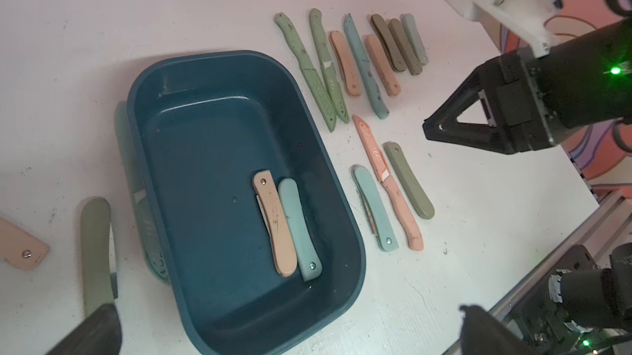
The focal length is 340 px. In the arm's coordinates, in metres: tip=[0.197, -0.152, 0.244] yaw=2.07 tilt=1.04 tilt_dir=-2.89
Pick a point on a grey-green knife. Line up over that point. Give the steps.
Grey-green knife: pixel (330, 75)
Spot straight below the gripper: (189, 331)
Offset right in the picture ≈ 0.151 m
Offset up in the picture ≈ 0.277 m
Picture right, in the arm's axes = (cos(yaw), sin(yaw)) = (cos(2.07), sin(2.07)) = (-0.479, 0.878)
Picture up, in the arm's axes = (-sin(yaw), cos(yaw)) = (-0.878, -0.479)
Move = offset right × picture right + offset up × picture up = 0.151 × (-0.479, 0.878) + 0.277 × (-0.878, -0.479) = (-0.316, 0.000) m
New position = tip + move = (0.197, -0.152) + (-0.316, 0.000) = (-0.119, -0.152) m
Length of the move = √((-0.316)² + 0.000²) = 0.316 m
Already lined up (within 0.02 m)? 0.316 ≥ 0.02, so no
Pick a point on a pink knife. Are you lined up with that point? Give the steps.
Pink knife: pixel (414, 240)
Spot straight below the gripper: (189, 331)
Offset right in the picture ≈ 0.251 m
Offset up in the picture ≈ 0.087 m
Picture right, in the arm's axes = (cos(yaw), sin(yaw)) = (cos(2.07), sin(2.07)) = (-0.479, 0.878)
Picture up, in the arm's axes = (-sin(yaw), cos(yaw)) = (-0.878, -0.479)
Move = offset right × picture right + offset up × picture up = 0.251 × (-0.479, 0.878) + 0.087 × (-0.878, -0.479) = (-0.197, 0.179) m
New position = tip + move = (0.197, -0.152) + (-0.197, 0.179) = (0.000, 0.027) m
Length of the move = √((-0.197)² + 0.179²) = 0.266 m
Lined up (within 0.02 m)? 0.266 ≥ 0.02, so no
